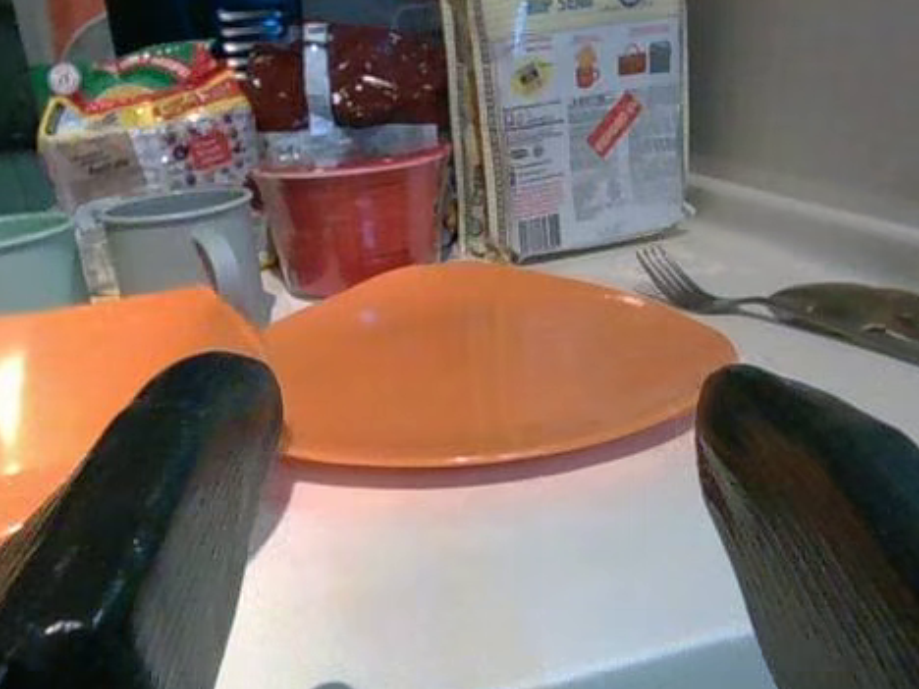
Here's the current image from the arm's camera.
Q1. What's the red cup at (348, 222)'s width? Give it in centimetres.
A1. 6.9 centimetres

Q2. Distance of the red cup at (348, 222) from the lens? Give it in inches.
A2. 18.2 inches

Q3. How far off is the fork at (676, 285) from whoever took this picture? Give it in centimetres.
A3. 43.8 centimetres

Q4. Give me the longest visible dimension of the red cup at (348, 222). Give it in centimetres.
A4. 9.9 centimetres

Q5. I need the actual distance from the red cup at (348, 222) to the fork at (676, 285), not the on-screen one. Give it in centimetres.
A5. 18.7 centimetres

